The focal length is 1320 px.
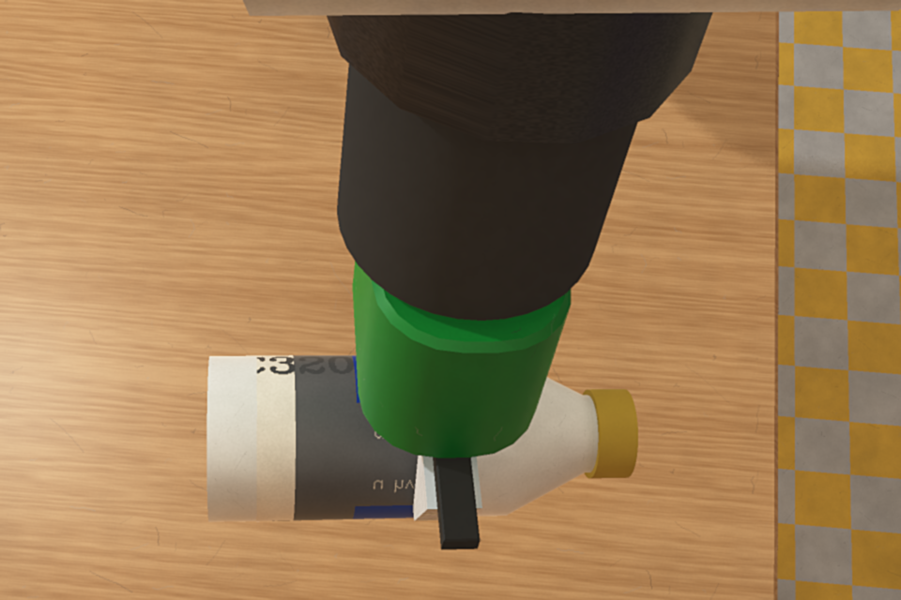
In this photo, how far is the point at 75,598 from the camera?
0.54 metres

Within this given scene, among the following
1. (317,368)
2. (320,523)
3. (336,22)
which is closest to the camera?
(336,22)

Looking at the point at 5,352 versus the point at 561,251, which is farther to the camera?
the point at 5,352

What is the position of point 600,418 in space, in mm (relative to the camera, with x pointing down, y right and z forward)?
(39, 49, 433)

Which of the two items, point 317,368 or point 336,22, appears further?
point 317,368

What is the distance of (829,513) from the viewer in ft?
4.30

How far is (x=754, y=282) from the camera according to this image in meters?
0.59

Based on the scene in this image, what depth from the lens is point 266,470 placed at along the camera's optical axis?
1.328 ft

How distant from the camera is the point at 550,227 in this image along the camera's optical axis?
0.30 meters

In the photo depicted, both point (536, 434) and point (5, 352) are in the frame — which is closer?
point (536, 434)

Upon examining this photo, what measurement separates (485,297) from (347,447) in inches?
4.23

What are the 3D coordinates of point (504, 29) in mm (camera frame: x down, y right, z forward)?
(-50, 10, 242)

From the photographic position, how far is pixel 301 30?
0.63 m

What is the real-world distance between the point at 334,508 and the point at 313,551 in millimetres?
136

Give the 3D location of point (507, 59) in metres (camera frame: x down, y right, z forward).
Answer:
(-0.045, 0.011, 0.248)

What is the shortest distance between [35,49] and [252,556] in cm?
26.8

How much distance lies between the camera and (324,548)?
0.55 meters

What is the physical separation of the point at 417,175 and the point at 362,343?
8.3 cm

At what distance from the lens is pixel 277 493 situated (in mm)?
409

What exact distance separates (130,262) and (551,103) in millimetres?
372

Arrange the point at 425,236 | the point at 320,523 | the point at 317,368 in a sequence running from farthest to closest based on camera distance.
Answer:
the point at 320,523
the point at 317,368
the point at 425,236

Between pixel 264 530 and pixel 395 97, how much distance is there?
321 mm

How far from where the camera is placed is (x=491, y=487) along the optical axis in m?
0.42
